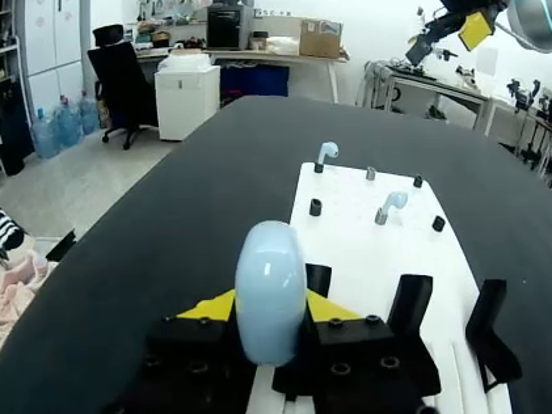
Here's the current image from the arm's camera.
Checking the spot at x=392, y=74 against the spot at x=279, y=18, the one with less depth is the spot at x=392, y=74.
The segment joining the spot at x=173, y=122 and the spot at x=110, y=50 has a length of 2.7 feet.
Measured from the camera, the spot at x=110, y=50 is 5.0 feet away.
